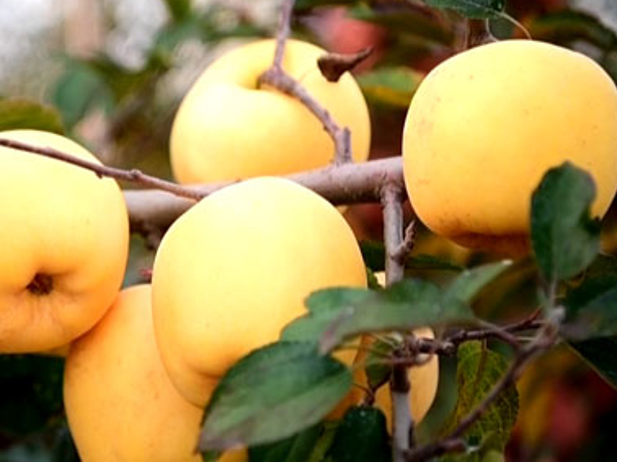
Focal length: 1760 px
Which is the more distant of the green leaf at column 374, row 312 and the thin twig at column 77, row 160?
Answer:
The thin twig
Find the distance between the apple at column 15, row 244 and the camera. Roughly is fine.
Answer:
24 inches
